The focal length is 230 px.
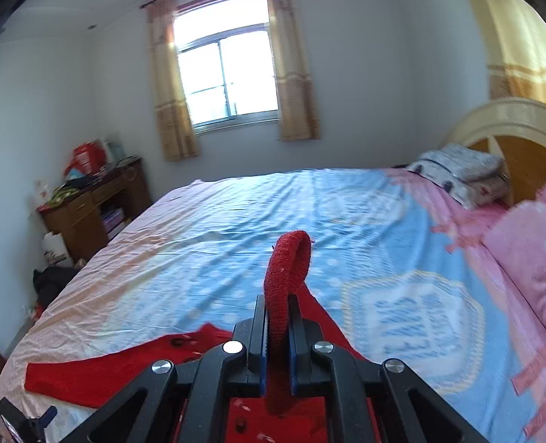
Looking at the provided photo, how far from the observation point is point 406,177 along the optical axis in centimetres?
111.9

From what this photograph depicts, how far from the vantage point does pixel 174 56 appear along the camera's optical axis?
1.698 m

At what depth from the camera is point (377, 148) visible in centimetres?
193.8

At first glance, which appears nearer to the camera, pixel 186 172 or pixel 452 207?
pixel 452 207

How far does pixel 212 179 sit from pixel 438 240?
6.968 ft

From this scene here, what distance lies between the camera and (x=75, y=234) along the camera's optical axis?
1399 mm

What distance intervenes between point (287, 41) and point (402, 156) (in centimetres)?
147.6

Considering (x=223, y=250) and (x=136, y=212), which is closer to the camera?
(x=223, y=250)

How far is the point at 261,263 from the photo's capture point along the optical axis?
0.624 m

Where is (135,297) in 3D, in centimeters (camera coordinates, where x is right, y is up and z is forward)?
(-38.9, -20.6, 54.6)

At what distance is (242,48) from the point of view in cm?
179.4

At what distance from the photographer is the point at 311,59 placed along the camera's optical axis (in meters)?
1.687

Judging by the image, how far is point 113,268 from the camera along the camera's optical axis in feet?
2.190

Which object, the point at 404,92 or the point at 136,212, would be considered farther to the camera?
the point at 136,212

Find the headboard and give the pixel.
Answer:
(514,128)

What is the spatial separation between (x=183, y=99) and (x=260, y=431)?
2.414 metres

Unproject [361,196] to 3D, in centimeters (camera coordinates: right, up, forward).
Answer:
(38.2, 11.3, 95.2)

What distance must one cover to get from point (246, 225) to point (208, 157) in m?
1.643
